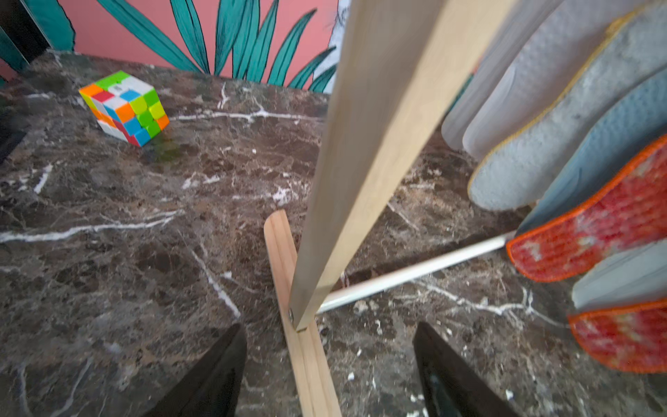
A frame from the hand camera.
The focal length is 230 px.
How much does the wrist need to advance for the fingertips to be even with the colour cube @ [124, 107], in m?
0.230 m
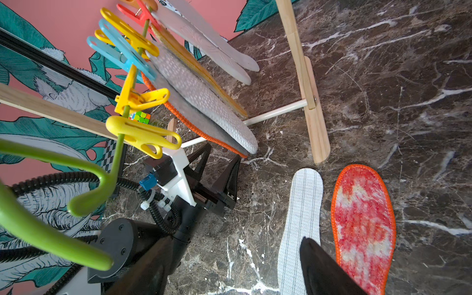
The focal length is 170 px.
How much does the wrist need to advance for the fingertips to be even with the clips @ [143, 135], in m?
0.078 m
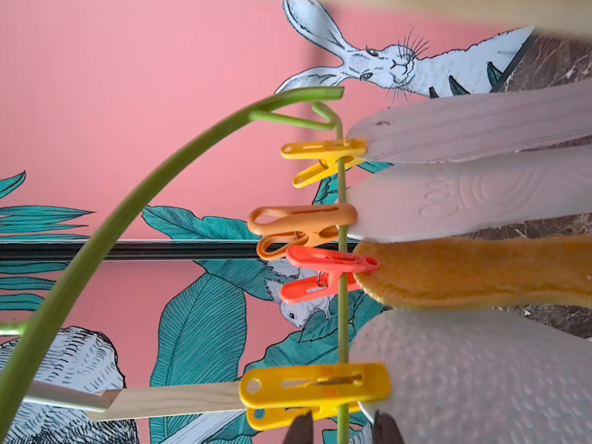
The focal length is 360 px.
How much does the wrist need to advance for the fingertips to be even with the mustard insole @ [550, 274], in m?
0.088 m
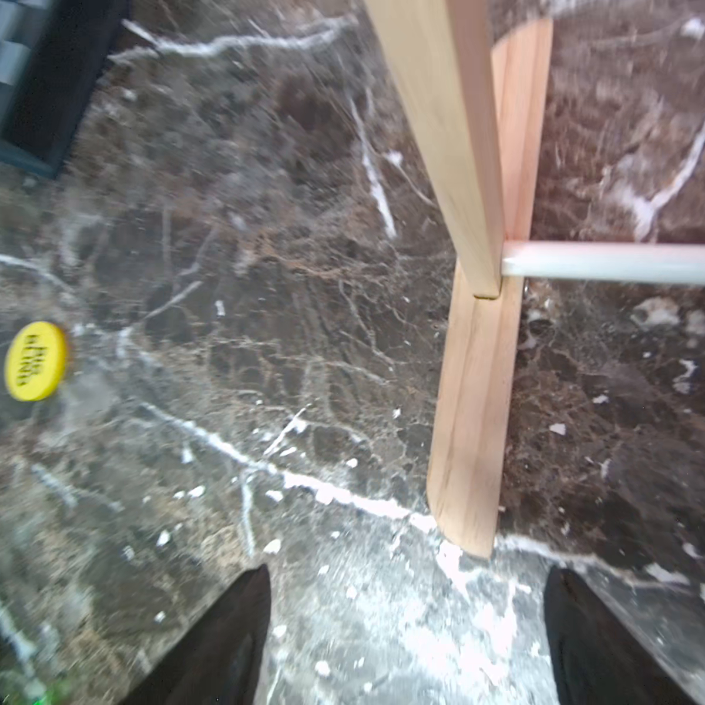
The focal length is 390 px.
How much does the wrist need to advance for the fingertips to be even with the yellow chip, in m?
0.170 m
